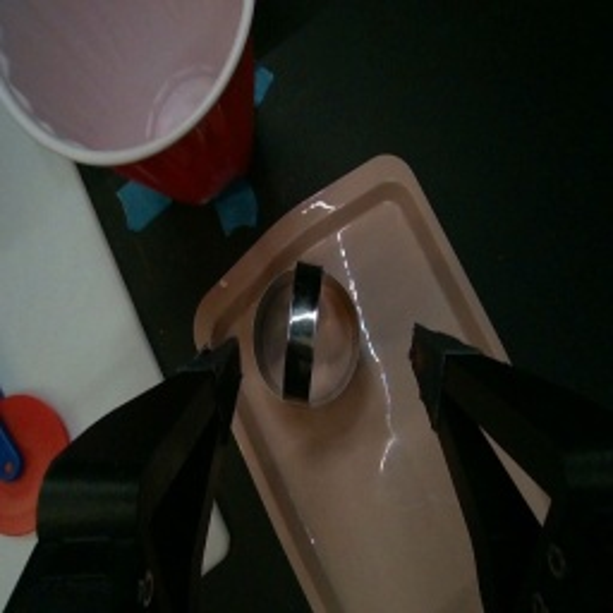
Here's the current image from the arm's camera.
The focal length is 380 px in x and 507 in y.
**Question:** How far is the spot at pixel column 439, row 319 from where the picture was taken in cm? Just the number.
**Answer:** 26.5

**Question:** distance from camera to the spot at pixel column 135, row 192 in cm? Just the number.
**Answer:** 27.9

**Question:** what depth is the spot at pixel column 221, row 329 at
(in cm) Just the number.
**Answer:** 26.5

